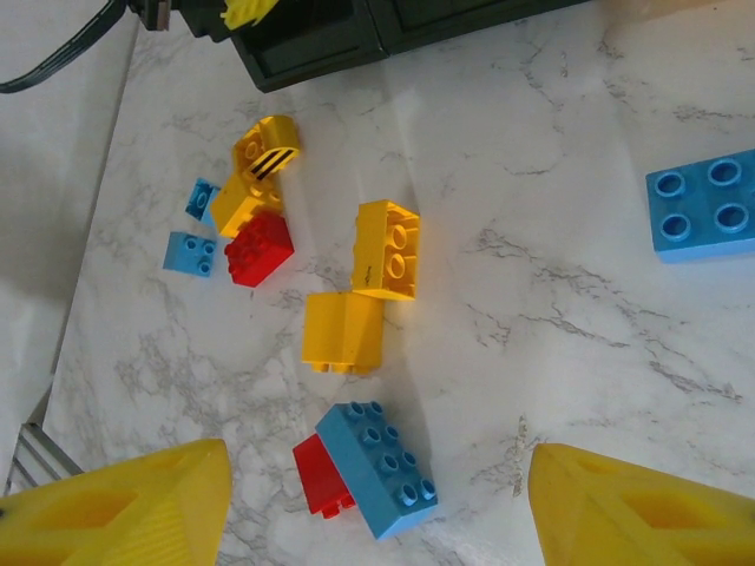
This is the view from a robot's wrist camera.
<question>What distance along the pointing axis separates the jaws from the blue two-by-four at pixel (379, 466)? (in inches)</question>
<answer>3.6 in in the pointing direction.</answer>
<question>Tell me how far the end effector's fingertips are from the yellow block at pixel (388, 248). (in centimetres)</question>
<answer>16.3 cm, roughly.</answer>
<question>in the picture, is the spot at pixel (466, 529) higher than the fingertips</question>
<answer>No.</answer>
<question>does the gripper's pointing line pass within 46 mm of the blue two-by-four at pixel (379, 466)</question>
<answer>No.</answer>
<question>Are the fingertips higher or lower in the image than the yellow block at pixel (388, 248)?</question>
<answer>In the image, the fingertips appear lower than the yellow block at pixel (388, 248).</answer>
